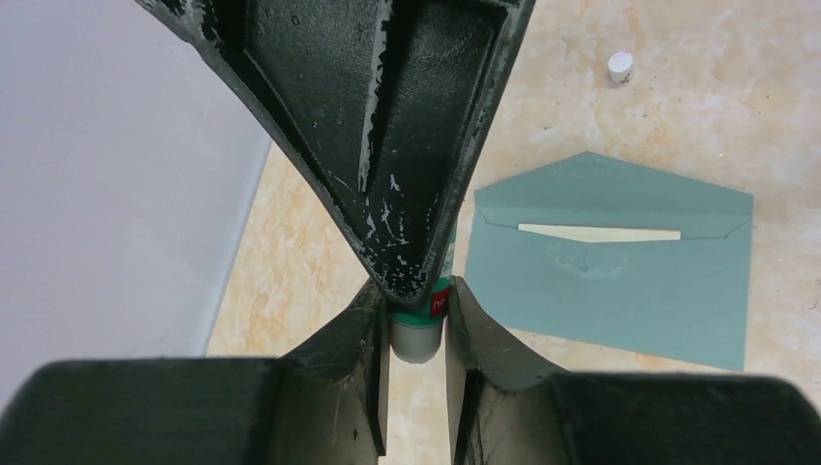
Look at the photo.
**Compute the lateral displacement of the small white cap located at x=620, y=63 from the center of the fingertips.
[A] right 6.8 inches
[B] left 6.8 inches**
A

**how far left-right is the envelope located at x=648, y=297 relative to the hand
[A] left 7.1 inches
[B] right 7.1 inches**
B

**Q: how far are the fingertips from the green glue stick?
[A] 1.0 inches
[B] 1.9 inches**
A

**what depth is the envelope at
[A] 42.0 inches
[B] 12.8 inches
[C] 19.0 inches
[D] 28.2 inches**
B

